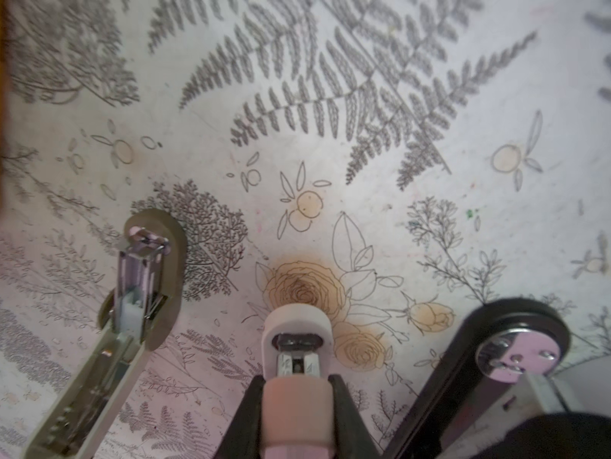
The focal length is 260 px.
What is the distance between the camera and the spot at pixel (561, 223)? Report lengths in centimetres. 9.1
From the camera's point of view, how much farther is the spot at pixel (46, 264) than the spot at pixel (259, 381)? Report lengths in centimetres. 6.1
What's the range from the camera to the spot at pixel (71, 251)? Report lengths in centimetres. 13.8
